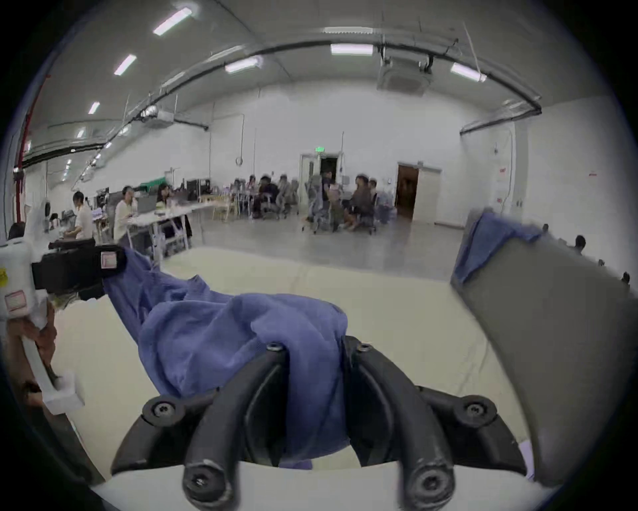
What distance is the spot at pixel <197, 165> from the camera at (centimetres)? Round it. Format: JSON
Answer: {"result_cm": 718}
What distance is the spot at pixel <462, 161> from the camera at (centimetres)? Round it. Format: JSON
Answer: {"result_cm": 508}
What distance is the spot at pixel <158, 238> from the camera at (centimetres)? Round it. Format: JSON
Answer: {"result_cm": 132}
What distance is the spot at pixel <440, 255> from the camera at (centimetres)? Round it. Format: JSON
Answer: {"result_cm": 315}
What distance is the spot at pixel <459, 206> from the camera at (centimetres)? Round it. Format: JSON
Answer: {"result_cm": 572}
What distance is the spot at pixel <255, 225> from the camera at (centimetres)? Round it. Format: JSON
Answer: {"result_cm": 425}
